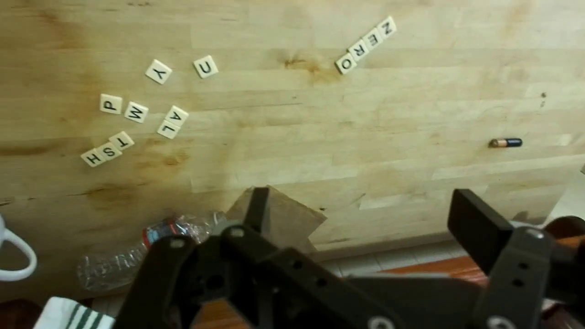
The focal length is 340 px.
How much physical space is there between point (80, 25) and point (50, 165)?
16.3 cm

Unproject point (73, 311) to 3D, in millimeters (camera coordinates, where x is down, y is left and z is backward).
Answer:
(146, 223, -338)

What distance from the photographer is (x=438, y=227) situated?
62.9cm

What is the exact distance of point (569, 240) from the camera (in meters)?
0.568

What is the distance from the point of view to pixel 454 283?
0.094 m

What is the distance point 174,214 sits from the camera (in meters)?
0.452

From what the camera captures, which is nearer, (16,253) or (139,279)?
(139,279)

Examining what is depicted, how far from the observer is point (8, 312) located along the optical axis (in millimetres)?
373

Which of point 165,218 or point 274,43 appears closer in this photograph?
point 274,43

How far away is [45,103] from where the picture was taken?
0.331 meters

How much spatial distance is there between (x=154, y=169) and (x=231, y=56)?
0.547ft

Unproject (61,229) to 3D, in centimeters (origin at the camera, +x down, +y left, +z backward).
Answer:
(8.0, 29.4, -42.2)

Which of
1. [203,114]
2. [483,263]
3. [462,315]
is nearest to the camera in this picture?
[462,315]

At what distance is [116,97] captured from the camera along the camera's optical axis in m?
0.342

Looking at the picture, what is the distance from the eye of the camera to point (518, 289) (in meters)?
0.081

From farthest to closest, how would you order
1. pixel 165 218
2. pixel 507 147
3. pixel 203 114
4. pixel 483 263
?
pixel 507 147 > pixel 165 218 > pixel 203 114 > pixel 483 263

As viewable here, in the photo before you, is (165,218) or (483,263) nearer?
(483,263)

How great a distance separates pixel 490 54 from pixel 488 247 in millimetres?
386

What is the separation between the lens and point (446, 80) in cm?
43.4

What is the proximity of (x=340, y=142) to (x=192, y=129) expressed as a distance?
191 mm

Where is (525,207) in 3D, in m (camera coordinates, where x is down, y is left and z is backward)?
(0.082, -0.454, -0.660)

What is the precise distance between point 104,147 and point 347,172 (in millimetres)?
310

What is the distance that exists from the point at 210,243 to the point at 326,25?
30.2 centimetres
